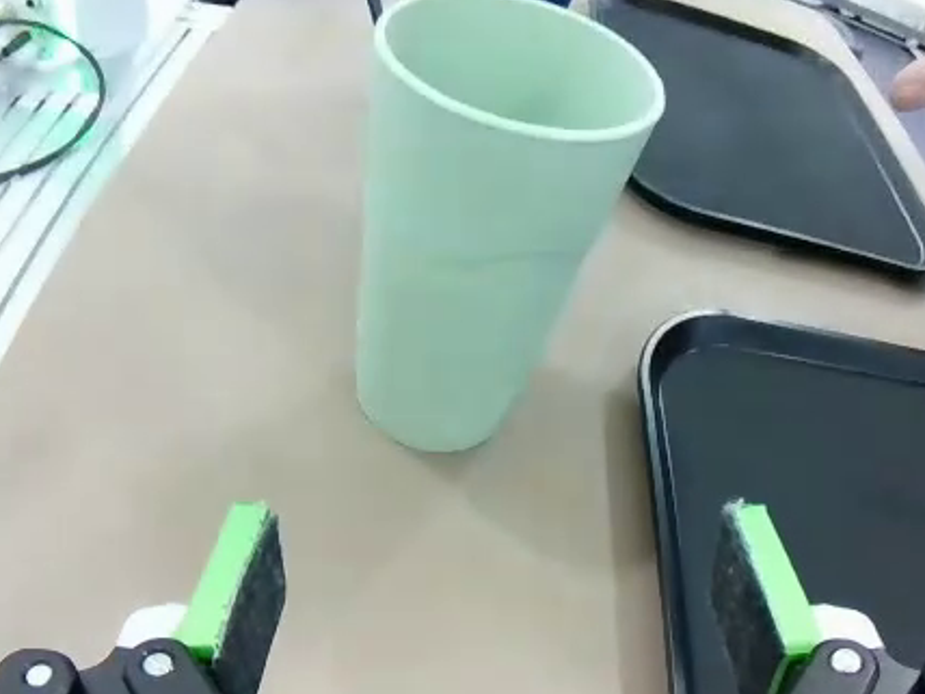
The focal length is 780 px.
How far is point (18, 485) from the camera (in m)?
0.252
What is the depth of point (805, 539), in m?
0.312
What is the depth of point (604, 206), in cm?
23.0
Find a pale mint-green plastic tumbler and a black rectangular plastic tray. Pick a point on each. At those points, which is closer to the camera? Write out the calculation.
Pale mint-green plastic tumbler: pixel (530, 156), depth ≈ 19.9 cm
Black rectangular plastic tray: pixel (906, 481), depth ≈ 35.0 cm
Depths: 19.9 < 35.0
Closer: pale mint-green plastic tumbler
